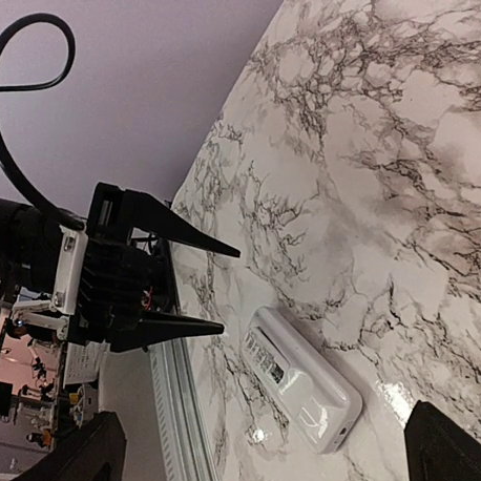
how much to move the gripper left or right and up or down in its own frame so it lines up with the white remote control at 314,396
It's 0.032 meters to the right and 0.085 meters down in the gripper's frame.
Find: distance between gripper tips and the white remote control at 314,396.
My estimate: 0.123 meters.
